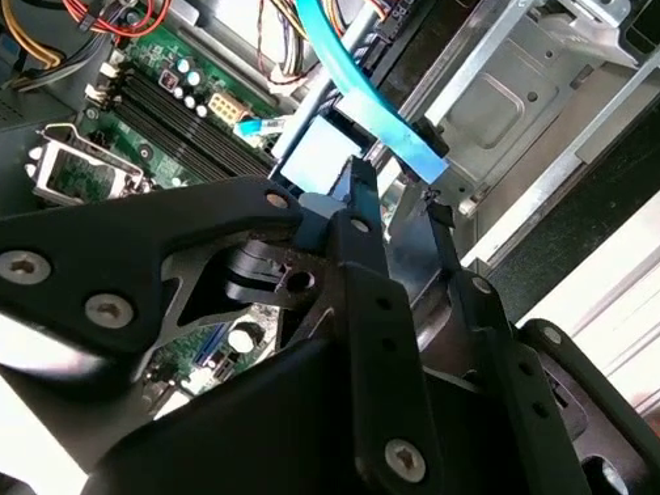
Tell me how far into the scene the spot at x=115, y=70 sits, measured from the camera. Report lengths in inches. 13.0 in
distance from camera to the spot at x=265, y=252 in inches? 4.2 in
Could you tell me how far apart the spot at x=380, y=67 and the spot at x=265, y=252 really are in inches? 3.7 in
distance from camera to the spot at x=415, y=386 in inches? 3.0 in
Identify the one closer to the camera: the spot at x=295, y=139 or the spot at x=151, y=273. the spot at x=151, y=273
